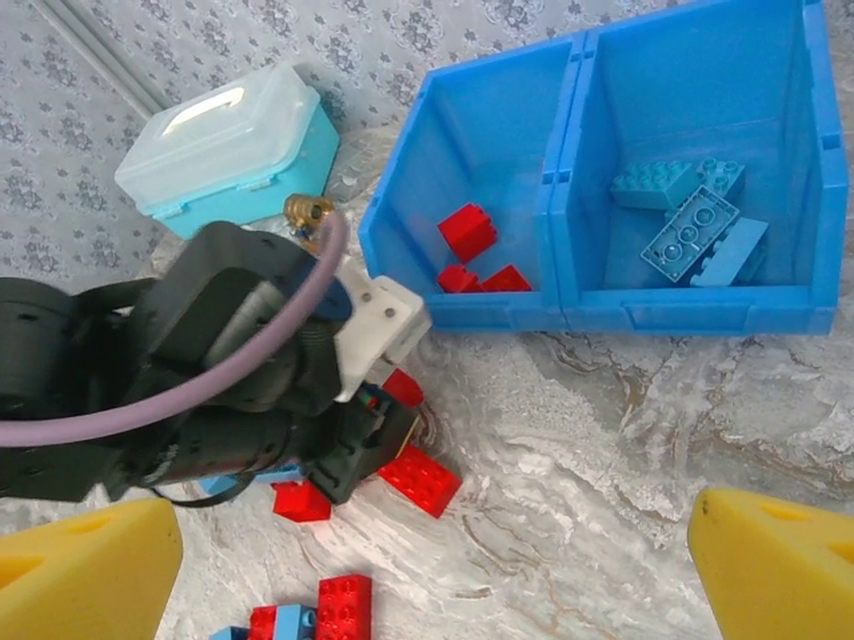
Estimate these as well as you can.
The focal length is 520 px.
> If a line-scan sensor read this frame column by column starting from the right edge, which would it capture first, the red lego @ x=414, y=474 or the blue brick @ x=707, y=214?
the blue brick
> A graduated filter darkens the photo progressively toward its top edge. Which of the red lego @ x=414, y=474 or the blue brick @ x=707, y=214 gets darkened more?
the blue brick
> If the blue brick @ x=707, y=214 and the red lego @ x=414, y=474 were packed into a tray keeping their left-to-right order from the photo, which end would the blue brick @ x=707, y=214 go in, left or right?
right
